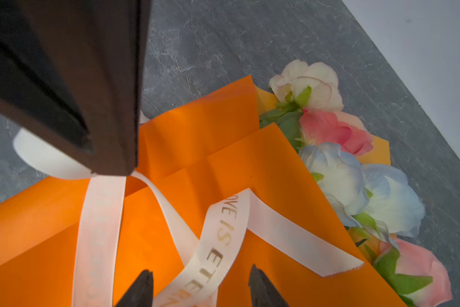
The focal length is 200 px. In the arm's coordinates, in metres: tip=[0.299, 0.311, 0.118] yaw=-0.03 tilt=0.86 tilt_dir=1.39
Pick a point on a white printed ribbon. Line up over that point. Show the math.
White printed ribbon: pixel (208, 256)
Spot straight below the gripper: (194, 277)
Offset right in the picture ~ 0.008 m
Offset up in the picture ~ 0.011 m
Picture right, in the arm's axes = (cos(yaw), sin(yaw)) = (cos(-0.03), sin(-0.03)) = (1.000, -0.030)
Picture up, in the arm's axes = (-sin(yaw), cos(yaw)) = (0.030, 1.000)
Move = offset right * picture right + offset up * picture up = 0.008 * (1.000, -0.030) + 0.011 * (0.030, 1.000) = (0.008, 0.011) m
Goal = tip + move = (0.299, 0.311) + (0.008, 0.011) = (0.307, 0.322) m
Length of the move = sqrt(0.008**2 + 0.011**2) = 0.014 m
Already lined up (within 0.02 m)? 0.014 < 0.02, so yes
